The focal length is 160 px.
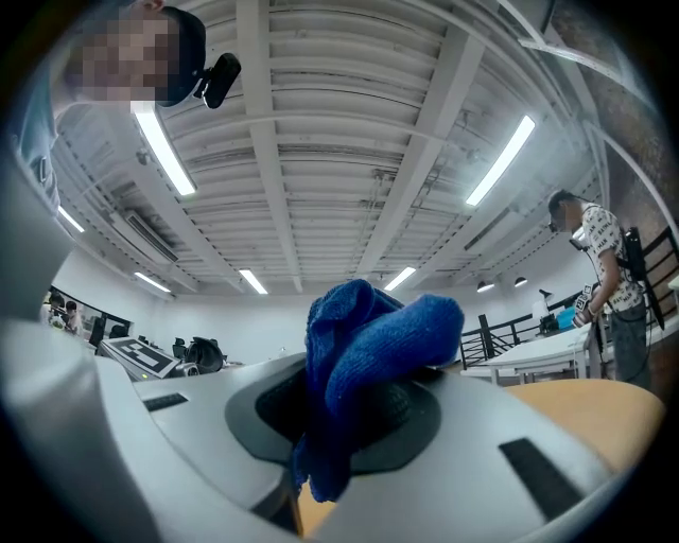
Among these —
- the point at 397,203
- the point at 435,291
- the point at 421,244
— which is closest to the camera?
the point at 397,203

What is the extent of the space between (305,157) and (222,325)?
4003 millimetres

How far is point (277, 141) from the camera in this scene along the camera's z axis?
1275 mm

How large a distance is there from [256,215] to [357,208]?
4.807ft

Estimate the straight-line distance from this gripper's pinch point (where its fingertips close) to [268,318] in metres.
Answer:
3.978

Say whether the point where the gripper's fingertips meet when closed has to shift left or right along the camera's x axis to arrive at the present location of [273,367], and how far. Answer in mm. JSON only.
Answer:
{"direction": "left", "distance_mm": 28}

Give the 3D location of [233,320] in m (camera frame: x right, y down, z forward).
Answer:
(-2.542, 1.222, 3.406)

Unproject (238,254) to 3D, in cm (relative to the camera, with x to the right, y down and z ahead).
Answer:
(-199.5, -33.1, 288.0)

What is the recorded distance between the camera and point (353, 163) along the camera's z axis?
1584mm

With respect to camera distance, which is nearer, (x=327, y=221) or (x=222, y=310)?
(x=327, y=221)

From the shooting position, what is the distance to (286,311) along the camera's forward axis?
3.686m

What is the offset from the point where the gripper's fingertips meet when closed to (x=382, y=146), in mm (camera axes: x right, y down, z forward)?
(470, -1361, 1310)

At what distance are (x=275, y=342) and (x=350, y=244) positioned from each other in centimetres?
272.7

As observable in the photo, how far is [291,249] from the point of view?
256.8cm

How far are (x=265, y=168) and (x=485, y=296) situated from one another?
19.156 feet

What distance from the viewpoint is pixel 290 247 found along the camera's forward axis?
2517mm

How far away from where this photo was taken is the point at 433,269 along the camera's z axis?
3.376 meters

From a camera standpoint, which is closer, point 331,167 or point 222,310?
point 331,167

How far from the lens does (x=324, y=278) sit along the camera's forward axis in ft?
13.177

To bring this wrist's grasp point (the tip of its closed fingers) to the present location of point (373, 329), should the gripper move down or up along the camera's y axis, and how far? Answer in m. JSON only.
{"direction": "up", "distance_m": 0.024}

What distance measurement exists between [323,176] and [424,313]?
78.13 inches

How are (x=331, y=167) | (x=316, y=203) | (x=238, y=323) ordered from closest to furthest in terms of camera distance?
(x=331, y=167) → (x=316, y=203) → (x=238, y=323)

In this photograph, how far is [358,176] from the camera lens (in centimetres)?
172.5

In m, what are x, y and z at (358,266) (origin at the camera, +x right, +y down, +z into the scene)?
(0.440, -0.088, 3.595)

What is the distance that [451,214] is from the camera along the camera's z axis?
89.46 inches

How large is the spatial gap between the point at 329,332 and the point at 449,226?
10.671 feet
